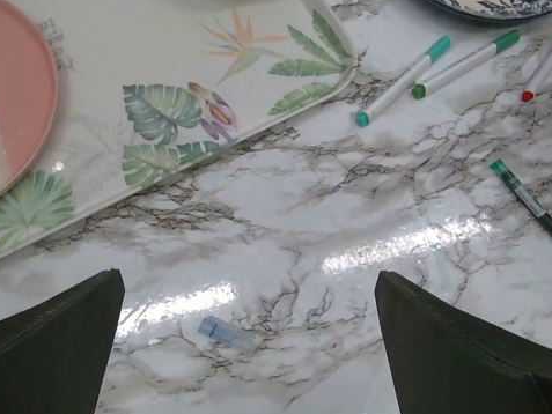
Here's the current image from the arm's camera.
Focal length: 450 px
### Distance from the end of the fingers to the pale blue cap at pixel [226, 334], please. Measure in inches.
7.8 inches.

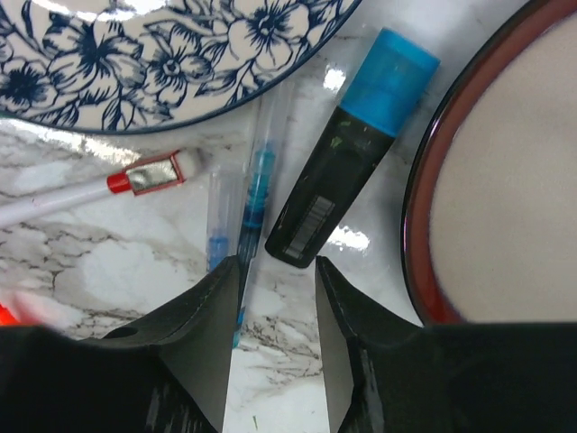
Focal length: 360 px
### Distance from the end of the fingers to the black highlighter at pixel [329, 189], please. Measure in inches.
1.5 inches.

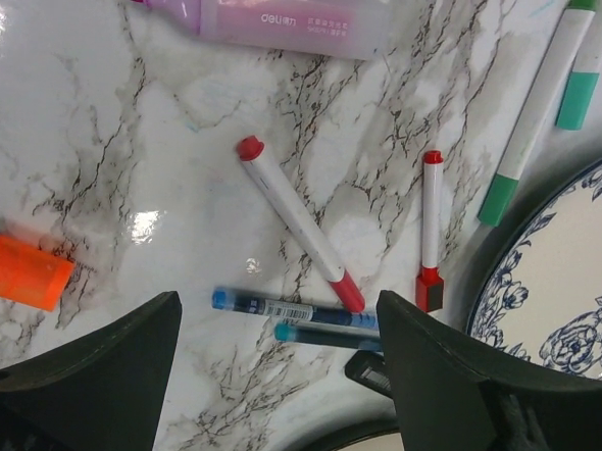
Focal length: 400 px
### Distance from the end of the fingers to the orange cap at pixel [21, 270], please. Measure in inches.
4.4 inches.

